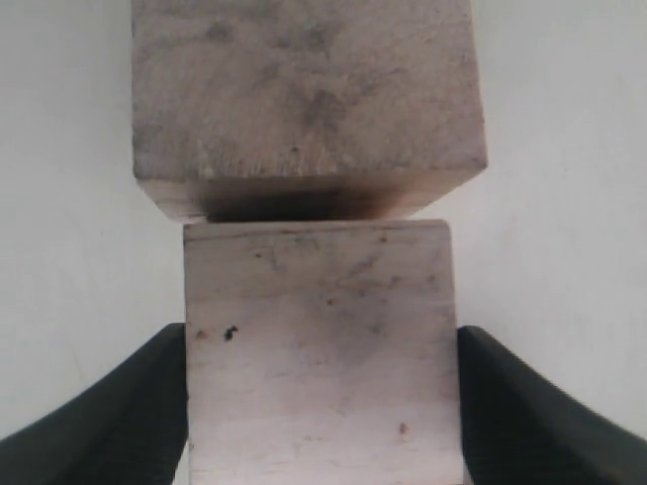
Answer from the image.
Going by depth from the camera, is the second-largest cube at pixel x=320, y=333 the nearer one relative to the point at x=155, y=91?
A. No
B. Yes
A
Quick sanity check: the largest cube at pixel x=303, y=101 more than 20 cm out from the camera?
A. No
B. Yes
A
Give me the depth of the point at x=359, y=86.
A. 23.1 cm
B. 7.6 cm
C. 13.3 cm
B
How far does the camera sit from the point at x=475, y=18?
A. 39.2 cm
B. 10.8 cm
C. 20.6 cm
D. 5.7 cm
C
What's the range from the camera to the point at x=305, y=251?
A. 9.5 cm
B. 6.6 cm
A
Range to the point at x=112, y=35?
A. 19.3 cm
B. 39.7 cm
A
